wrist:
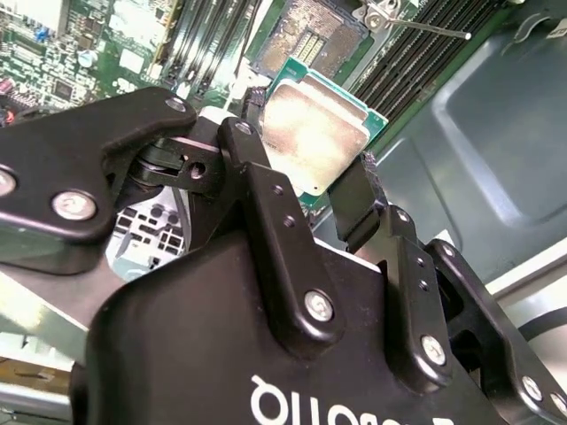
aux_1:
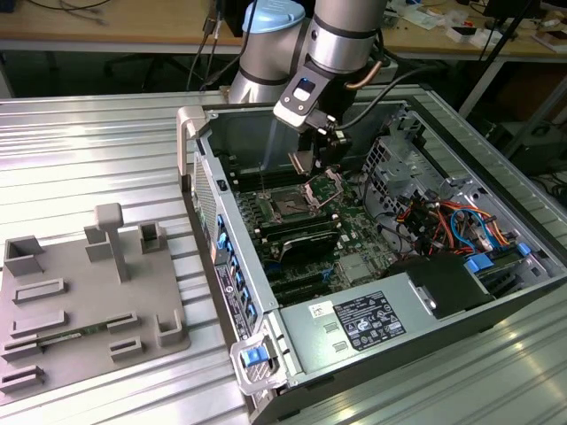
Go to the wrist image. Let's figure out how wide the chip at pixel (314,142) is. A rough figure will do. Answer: 0.05 m wide.
